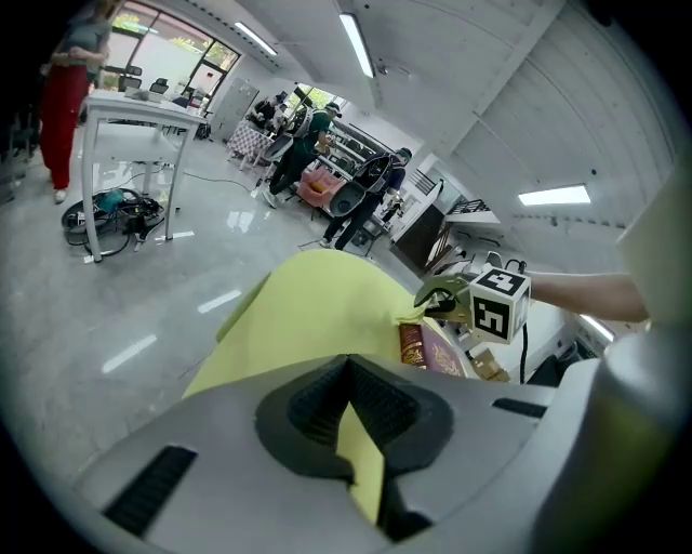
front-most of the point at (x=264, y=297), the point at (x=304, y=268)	The point at (x=264, y=297)
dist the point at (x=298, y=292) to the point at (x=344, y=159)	359 cm
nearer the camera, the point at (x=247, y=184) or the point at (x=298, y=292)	The point at (x=298, y=292)
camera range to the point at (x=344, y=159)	290 cm
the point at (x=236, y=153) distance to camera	246 cm
